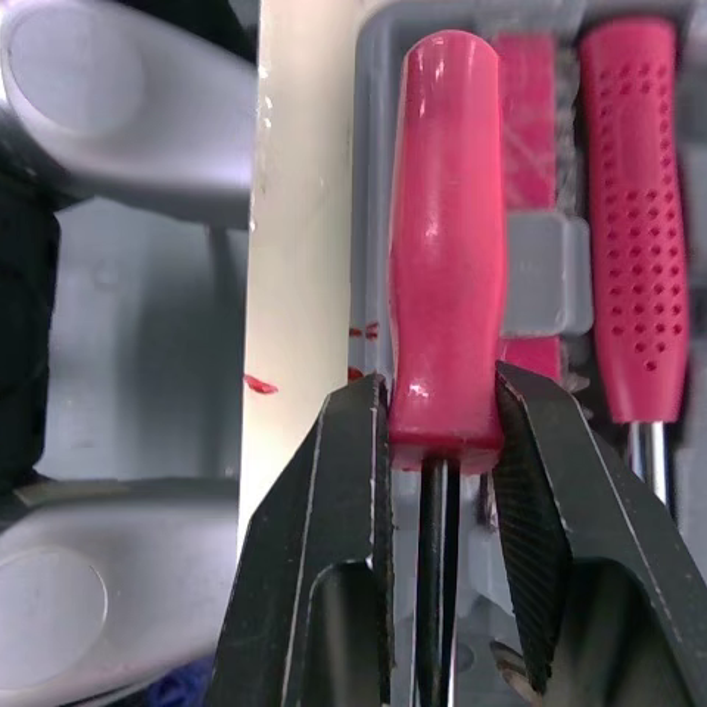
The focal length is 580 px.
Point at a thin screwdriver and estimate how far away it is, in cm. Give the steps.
Pixel: (447, 212)
Edge pixels: (395, 368), (494, 368)
Apparent span = 494 - 395 = 99 px
True span ≈ 1.5 cm
Depth = focal length × true span / apparent span = 580 × 1.5 / 99 = 8.8 cm
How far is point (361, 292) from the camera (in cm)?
14.5
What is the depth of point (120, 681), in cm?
27.7
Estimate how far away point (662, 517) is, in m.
0.062
